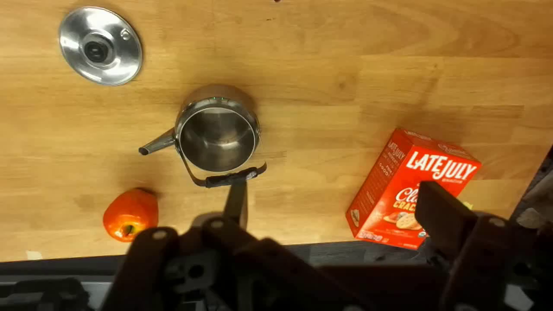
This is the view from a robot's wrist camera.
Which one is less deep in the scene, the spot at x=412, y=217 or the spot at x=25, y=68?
spot at x=25, y=68
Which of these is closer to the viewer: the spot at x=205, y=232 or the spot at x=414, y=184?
spot at x=205, y=232
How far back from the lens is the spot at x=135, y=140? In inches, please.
18.8
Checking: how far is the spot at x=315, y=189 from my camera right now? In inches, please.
22.4
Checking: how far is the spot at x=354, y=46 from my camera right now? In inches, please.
17.3
